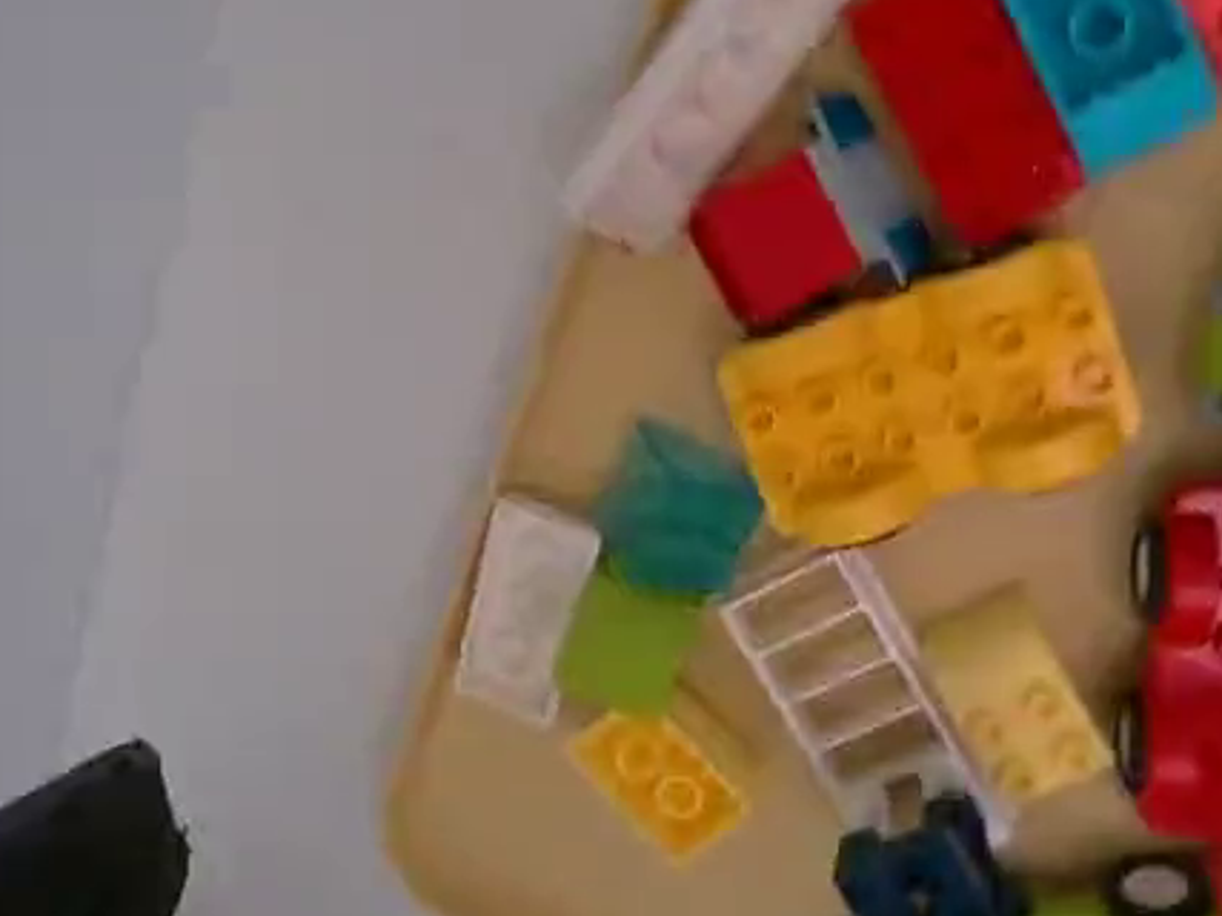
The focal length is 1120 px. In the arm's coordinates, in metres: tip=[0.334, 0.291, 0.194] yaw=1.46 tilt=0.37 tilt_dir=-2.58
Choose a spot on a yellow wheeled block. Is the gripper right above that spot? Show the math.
Yellow wheeled block: pixel (934, 393)
Spot straight below the gripper: (898, 406)
Gap right in the picture ≈ 0.009 m
Gap up in the picture ≈ 0.004 m
Picture right, in the arm's axes = (cos(yaw), sin(yaw)) = (cos(1.46), sin(1.46)) = (0.111, 0.994)
Picture up, in the arm's axes = (-sin(yaw), cos(yaw)) = (-0.994, 0.111)
Move = gap right × picture right + gap up × picture up = 0.009 × (0.111, 0.994) + 0.004 × (-0.994, 0.111) = (-0.003, 0.009) m
Goal = tip + move = (0.334, 0.291) + (-0.003, 0.009) = (0.331, 0.300) m
Length of the move = √((-0.003)² + 0.009²) = 0.009 m
Lined up (within 0.02 m)? 0.009 < 0.02, so yes
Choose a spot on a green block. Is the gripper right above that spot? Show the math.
Green block: pixel (628, 645)
Spot straight below the gripper: (898, 406)
Gap right in the picture ≈ -0.074 m
Gap up in the picture ≈ -0.071 m
Picture right, in the arm's axes = (cos(yaw), sin(yaw)) = (cos(1.46), sin(1.46)) = (0.111, 0.994)
Picture up, in the arm's axes = (-sin(yaw), cos(yaw)) = (-0.994, 0.111)
Move = gap right × picture right + gap up × picture up = -0.074 × (0.111, 0.994) + (-0.071) × (-0.994, 0.111) = (0.062, -0.081) m
Goal = tip + move = (0.334, 0.291) + (0.062, -0.081) = (0.396, 0.210) m
Length of the move = √(0.062² + (-0.081)²) = 0.102 m
Lined up (within 0.02 m)? 0.102 ≥ 0.02, so no
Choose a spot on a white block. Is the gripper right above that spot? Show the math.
White block: pixel (725, 52)
Spot straight below the gripper: (898, 406)
Gap right in the picture ≈ -0.044 m
Gap up in the picture ≈ 0.087 m
Picture right, in the arm's axes = (cos(yaw), sin(yaw)) = (cos(1.46), sin(1.46)) = (0.111, 0.994)
Picture up, in the arm's axes = (-sin(yaw), cos(yaw)) = (-0.994, 0.111)
Move = gap right × picture right + gap up × picture up = -0.044 × (0.111, 0.994) + 0.087 × (-0.994, 0.111) = (-0.091, -0.034) m
Goal = tip + move = (0.334, 0.291) + (-0.091, -0.034) = (0.243, 0.257) m
Length of the move = √((-0.091)² + (-0.034)²) = 0.097 m
Lined up (within 0.02 m)? 0.097 ≥ 0.02, so no
